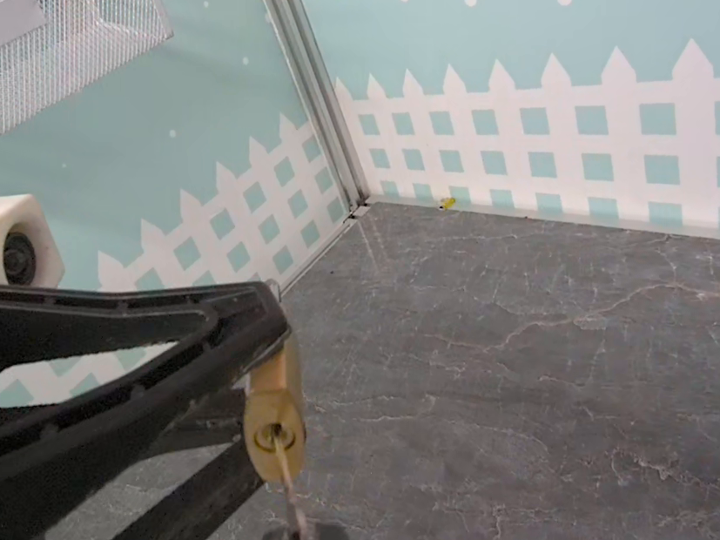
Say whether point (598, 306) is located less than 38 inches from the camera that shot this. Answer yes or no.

Yes.

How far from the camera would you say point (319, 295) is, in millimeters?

694 millimeters.

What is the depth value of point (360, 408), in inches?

21.2 inches.

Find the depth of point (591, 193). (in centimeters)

65.7 centimeters.

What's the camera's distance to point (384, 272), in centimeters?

68.6 centimeters.

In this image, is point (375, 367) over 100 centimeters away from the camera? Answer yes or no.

No.

